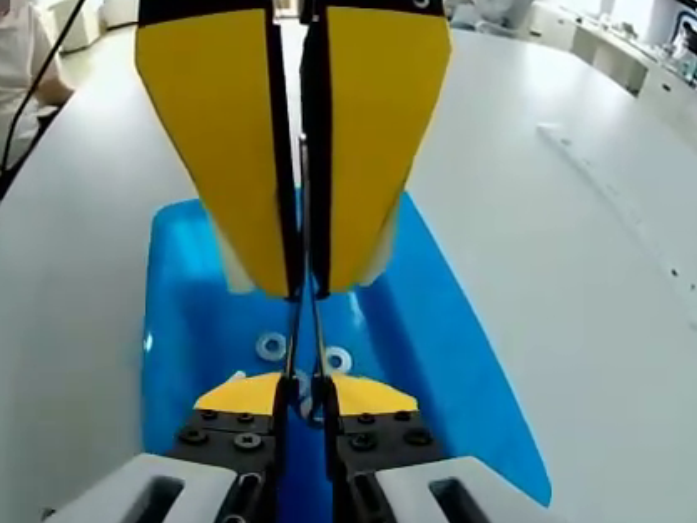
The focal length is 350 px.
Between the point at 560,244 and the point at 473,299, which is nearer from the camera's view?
the point at 473,299

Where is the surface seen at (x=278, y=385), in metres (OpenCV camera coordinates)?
(-0.020, 0.037, 0.100)

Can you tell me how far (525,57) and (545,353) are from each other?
2.206ft

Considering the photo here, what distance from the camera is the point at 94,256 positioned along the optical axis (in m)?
0.18

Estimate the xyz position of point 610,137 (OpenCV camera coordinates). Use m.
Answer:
(0.390, -0.160, 0.389)

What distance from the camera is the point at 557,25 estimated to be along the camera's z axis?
2.08m

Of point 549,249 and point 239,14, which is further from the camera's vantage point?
point 549,249

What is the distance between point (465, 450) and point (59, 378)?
0.20 meters

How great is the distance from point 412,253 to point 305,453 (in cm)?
10.2

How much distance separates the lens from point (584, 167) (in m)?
0.32

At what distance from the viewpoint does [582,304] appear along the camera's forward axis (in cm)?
20.3

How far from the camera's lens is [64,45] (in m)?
2.33

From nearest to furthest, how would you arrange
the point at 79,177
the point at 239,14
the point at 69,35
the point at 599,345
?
the point at 239,14, the point at 599,345, the point at 79,177, the point at 69,35

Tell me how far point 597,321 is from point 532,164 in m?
0.17

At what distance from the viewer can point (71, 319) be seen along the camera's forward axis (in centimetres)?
15.4

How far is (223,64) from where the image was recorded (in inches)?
1.66

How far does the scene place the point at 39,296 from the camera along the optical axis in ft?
0.52
